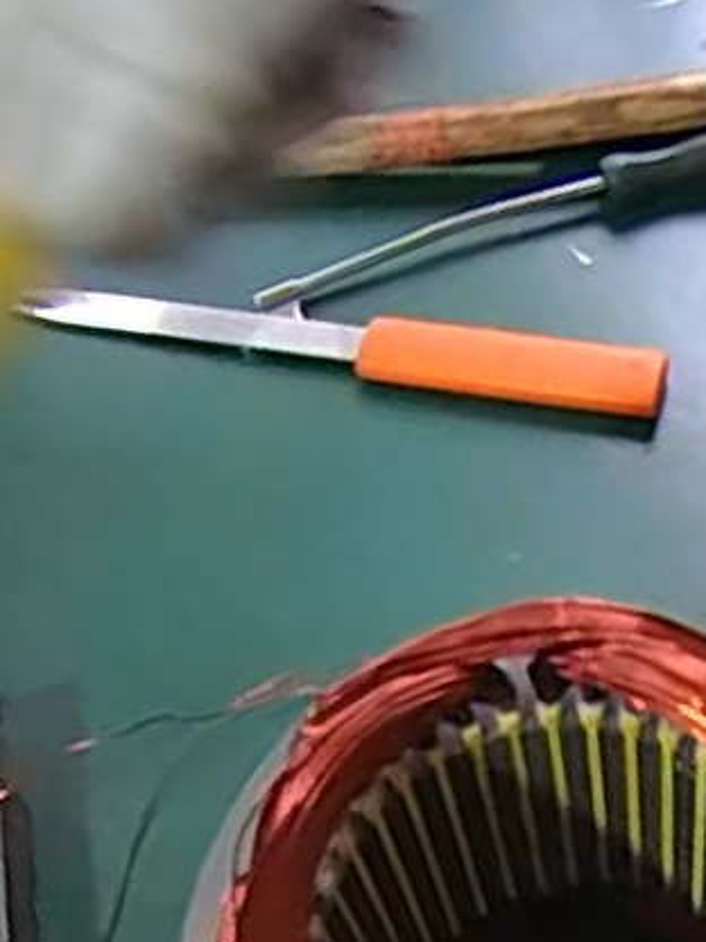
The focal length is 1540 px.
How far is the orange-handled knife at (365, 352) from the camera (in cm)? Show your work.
Opposite edges: (33, 307), (665, 388)
Actual size parallel to the image plane: about 24.7 cm
Size in pixels = sqrt((665 - 33)^2 + (388 - 307)^2) = 637 px
Depth = focal length * actual size / size in pixels = 1540 * 24.7 / 637 = 59.7 cm
